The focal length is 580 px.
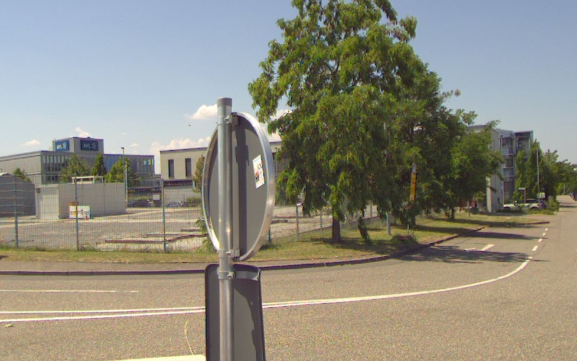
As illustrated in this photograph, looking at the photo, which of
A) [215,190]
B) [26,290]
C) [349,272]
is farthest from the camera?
[349,272]

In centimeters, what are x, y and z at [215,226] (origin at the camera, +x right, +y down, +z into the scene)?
(-30, 18, 238)

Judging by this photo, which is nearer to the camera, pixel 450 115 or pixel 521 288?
pixel 521 288

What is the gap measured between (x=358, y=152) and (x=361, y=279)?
8.22 meters

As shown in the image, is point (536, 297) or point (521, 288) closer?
point (536, 297)

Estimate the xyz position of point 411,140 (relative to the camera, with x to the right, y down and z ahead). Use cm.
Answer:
(644, -201, 3229)

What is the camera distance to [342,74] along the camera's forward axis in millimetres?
19118

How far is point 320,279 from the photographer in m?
11.0

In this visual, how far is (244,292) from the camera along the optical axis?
8738mm

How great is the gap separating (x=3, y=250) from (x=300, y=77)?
13268 mm

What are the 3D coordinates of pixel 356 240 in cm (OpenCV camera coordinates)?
(221, 194, 1998)

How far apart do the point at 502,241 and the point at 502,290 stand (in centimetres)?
1482

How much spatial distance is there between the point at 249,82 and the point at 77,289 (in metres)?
12.3

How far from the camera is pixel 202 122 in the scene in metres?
2.40

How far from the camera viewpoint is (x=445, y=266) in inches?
561

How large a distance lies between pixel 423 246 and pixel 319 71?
6.87 meters

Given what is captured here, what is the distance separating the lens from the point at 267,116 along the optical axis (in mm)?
20756

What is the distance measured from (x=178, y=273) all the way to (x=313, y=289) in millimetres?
3012

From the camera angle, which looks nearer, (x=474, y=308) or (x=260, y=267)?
(x=474, y=308)

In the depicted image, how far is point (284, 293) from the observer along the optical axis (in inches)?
357

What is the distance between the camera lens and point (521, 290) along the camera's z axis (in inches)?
421

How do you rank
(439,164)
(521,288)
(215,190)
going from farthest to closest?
(439,164), (521,288), (215,190)

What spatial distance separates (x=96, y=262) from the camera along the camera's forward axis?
12273 mm
